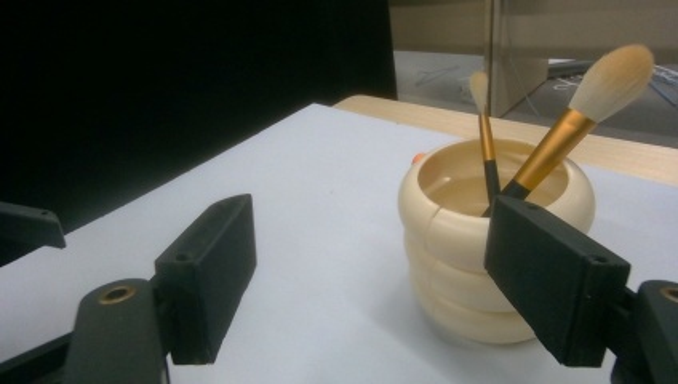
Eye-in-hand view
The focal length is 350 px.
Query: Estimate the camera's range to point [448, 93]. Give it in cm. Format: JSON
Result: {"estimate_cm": 204}
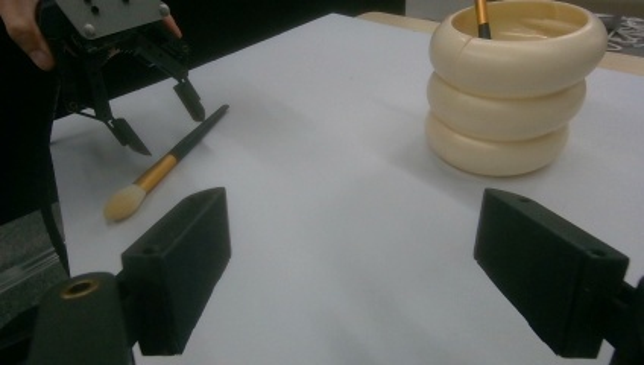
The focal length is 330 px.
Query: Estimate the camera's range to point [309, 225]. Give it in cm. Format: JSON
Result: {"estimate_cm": 24}
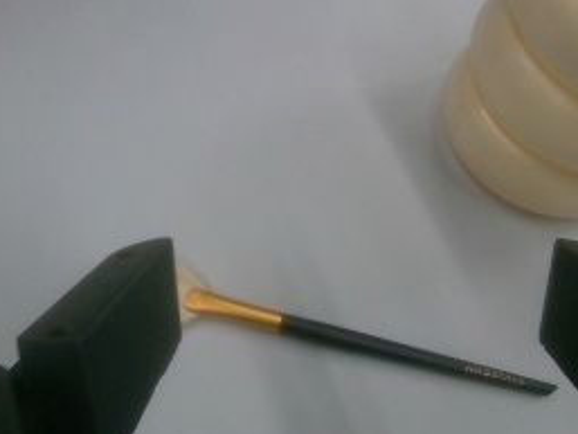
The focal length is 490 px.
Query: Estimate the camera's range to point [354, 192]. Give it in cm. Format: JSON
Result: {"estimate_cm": 22}
